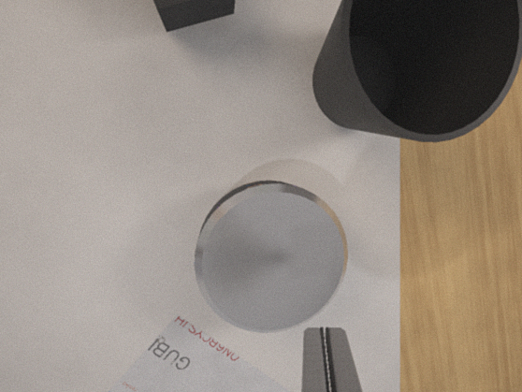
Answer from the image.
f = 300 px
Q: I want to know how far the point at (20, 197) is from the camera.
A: Roughly 6.9in.
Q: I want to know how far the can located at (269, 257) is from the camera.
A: Roughly 6.2in.
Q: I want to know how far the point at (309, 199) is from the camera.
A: Roughly 6.2in.
